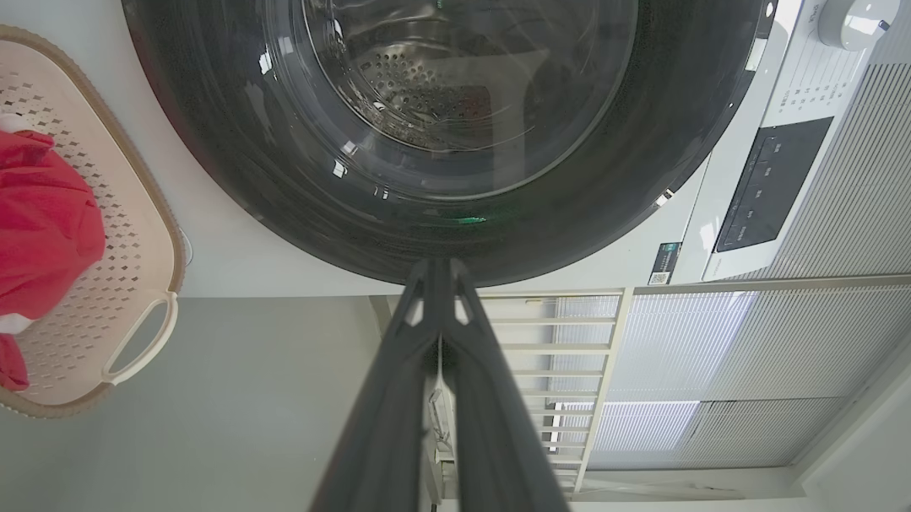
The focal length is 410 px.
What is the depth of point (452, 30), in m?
0.372
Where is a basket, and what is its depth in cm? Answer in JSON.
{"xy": [125, 236], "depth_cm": 45.8}
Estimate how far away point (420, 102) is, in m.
0.408
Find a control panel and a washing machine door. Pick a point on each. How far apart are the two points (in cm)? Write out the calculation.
Control panel: at (767, 187), depth ~ 42.1 cm
Washing machine door: at (456, 76), depth ~ 39.1 cm
Difference in the image plane ~ 34.1 cm
Depth difference = 42.1 - 39.1 = 3.0 cm
Total distance = sqrt(difference in the image plane**2 + depth difference**2) = sqrt(34.1**2 + 3.0**2) = 34.2 cm
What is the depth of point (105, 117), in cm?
38.8
